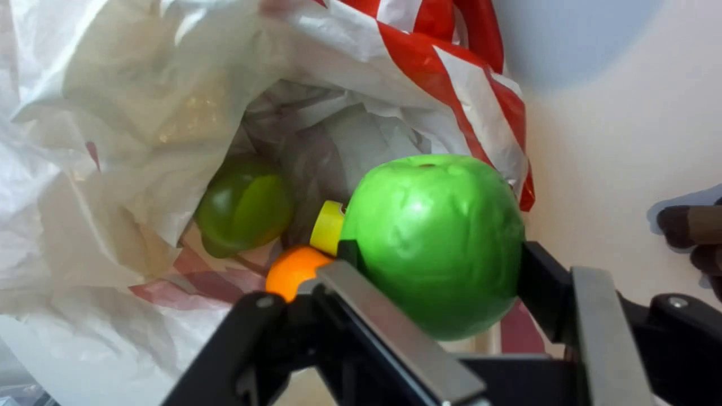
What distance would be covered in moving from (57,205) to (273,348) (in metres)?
0.193

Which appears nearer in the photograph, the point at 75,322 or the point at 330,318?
the point at 330,318

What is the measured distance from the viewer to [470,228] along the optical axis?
0.455ft

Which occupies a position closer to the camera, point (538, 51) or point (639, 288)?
point (538, 51)

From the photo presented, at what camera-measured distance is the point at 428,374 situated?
7.6 cm

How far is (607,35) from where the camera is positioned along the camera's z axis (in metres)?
0.256

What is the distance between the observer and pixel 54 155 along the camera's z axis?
210 mm

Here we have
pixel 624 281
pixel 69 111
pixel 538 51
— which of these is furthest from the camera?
pixel 624 281

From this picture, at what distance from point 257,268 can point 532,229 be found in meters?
0.225

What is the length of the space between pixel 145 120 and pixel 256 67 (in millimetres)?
60

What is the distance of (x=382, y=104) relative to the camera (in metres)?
0.259

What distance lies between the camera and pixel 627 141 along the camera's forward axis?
0.290 m

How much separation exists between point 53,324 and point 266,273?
0.146m

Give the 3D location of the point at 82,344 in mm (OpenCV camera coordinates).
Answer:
(-194, 97, 286)

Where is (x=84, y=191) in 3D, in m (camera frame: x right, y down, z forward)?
(-0.150, -0.007, 0.223)

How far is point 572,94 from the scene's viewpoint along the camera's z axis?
0.276 metres

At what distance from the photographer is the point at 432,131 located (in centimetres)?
25.0

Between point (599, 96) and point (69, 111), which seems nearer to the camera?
point (69, 111)

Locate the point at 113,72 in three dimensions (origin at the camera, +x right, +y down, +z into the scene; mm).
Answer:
(-111, -59, 185)

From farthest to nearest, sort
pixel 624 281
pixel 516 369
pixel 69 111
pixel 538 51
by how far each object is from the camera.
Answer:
pixel 624 281, pixel 538 51, pixel 69 111, pixel 516 369

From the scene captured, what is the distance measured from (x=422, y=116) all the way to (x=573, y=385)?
0.587ft

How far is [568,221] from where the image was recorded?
32.7 centimetres
